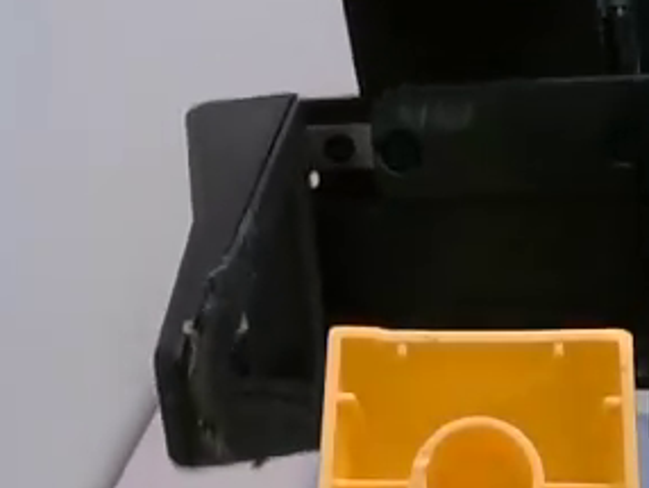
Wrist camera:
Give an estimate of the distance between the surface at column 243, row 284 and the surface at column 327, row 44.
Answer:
roughly 31.7 inches
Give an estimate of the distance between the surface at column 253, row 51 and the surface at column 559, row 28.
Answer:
roughly 29.3 inches
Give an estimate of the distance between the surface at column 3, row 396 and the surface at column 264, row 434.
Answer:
roughly 22.1 inches
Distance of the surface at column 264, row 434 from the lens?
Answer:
roughly 4.8 inches
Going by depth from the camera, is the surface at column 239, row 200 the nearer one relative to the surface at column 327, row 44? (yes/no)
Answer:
yes
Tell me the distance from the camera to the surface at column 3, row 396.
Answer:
roughly 25.1 inches
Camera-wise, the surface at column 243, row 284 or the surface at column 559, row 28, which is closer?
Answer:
the surface at column 243, row 284
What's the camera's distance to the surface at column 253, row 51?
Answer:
roughly 35.4 inches
